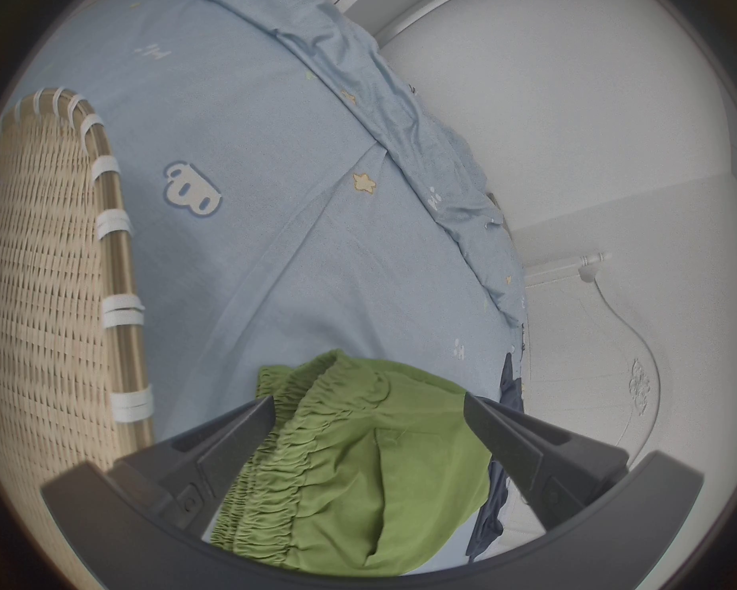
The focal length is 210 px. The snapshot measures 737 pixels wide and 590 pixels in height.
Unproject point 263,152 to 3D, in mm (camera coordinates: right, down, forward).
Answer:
(-96, -130, 153)

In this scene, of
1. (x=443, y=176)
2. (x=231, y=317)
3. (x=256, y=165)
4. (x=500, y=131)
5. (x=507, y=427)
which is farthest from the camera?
(x=500, y=131)

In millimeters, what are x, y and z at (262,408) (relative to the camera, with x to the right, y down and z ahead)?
(-47, 50, 78)

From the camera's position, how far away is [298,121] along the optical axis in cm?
18.6

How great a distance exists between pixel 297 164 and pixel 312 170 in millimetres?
18

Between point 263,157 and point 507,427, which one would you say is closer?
point 507,427

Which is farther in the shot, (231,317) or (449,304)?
(449,304)

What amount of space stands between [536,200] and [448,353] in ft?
4.959

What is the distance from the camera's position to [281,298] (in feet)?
0.482

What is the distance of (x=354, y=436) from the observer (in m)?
0.148

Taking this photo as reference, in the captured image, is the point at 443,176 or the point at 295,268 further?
the point at 443,176

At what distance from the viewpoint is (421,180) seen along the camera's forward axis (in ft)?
1.110

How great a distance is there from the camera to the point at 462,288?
0.402 metres

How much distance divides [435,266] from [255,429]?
1.058ft

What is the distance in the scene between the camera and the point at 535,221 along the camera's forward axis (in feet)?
4.056

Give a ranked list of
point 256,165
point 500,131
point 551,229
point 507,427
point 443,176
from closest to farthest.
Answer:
point 507,427 < point 256,165 < point 443,176 < point 500,131 < point 551,229

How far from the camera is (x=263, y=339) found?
0.132 metres

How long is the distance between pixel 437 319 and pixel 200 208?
0.305 m

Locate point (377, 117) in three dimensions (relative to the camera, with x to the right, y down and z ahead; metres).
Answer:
(0.014, -0.295, 0.279)

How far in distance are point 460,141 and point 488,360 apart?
590 millimetres

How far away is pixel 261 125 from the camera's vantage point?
154 mm

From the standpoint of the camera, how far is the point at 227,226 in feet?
0.413

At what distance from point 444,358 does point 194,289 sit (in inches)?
12.29
